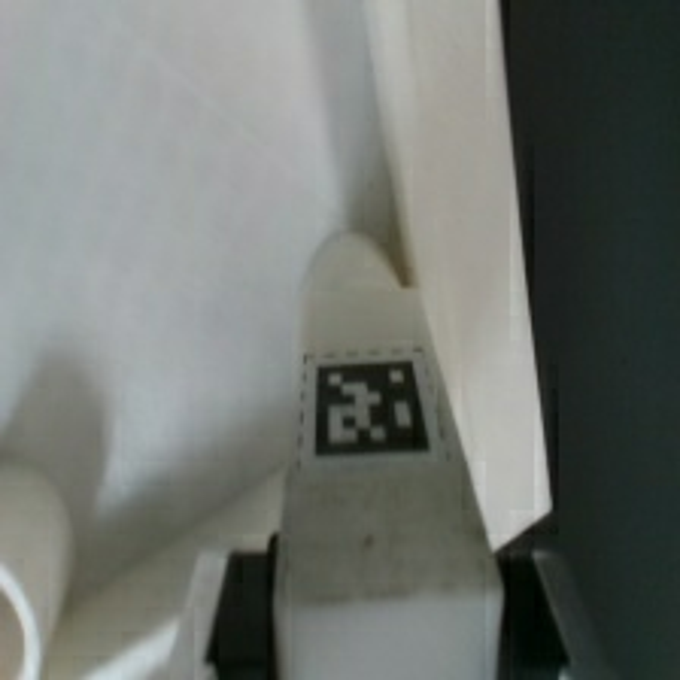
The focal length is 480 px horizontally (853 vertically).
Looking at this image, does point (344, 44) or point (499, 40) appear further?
point (344, 44)

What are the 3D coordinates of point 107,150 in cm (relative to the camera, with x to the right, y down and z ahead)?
(-6.7, -2.9, 13.5)

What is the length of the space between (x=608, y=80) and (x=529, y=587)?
10.7 centimetres

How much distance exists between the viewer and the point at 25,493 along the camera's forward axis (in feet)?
0.487

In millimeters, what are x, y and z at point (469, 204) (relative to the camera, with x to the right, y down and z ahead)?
(31, -19, 122)

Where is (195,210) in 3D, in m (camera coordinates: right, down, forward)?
(-0.044, -0.020, 0.141)

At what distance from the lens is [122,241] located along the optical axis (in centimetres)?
14.1

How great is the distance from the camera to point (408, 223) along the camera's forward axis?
0.123m

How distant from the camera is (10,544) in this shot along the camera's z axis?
138 millimetres

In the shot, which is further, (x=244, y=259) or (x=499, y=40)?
(x=244, y=259)

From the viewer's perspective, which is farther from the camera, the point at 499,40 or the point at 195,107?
the point at 195,107

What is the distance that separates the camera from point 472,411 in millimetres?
135

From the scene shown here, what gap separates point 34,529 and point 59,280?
43 millimetres

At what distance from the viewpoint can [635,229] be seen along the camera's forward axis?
0.157 m

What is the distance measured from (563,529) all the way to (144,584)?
148 mm

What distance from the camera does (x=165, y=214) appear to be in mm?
140

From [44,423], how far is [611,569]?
0.667 feet

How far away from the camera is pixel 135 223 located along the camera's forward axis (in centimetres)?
14.0

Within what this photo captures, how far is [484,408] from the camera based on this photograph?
135 millimetres

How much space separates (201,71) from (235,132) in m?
0.012

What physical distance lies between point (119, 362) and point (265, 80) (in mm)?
67
